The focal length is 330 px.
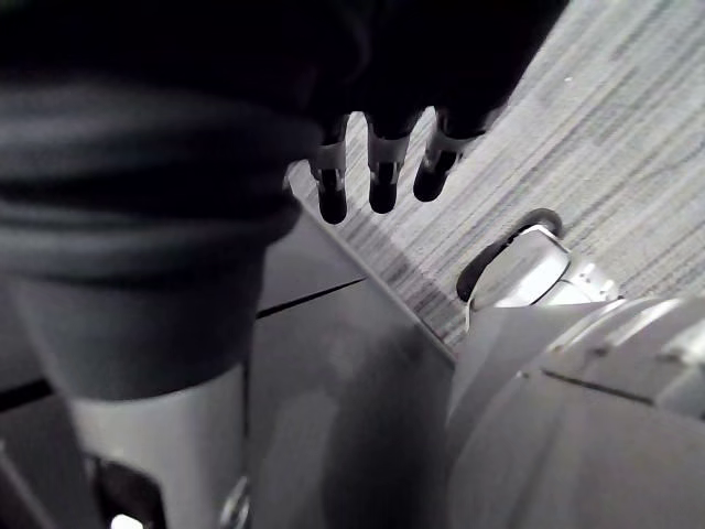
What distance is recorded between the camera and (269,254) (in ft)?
0.818

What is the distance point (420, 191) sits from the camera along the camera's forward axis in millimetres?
187

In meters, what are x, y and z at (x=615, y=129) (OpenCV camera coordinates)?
(0.393, -0.214, 0.477)

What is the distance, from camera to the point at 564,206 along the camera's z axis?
1.669ft

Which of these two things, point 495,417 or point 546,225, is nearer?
point 495,417

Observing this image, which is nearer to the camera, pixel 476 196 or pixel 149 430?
pixel 149 430

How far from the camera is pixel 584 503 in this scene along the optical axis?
8.8cm

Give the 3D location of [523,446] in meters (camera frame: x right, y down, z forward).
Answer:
(0.064, 0.060, 0.117)

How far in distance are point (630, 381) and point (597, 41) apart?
591 mm

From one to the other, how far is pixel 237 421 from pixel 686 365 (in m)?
0.126

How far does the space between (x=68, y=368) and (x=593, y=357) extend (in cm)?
15.6

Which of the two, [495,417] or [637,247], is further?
[637,247]

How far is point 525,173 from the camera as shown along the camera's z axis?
52.1 centimetres

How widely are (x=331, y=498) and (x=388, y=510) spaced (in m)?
0.033

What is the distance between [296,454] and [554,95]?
0.602m

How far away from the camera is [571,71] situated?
1.593ft

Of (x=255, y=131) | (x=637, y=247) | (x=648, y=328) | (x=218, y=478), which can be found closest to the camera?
(x=255, y=131)

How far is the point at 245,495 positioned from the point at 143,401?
4.9 cm

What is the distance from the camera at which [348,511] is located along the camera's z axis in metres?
0.128

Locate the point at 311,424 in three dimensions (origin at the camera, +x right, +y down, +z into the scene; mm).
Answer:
(-14, 66, 148)

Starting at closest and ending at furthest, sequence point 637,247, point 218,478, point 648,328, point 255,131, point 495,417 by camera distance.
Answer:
1. point 255,131
2. point 218,478
3. point 648,328
4. point 495,417
5. point 637,247

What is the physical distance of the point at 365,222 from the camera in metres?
0.616

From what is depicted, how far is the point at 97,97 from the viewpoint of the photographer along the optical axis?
0.036 m
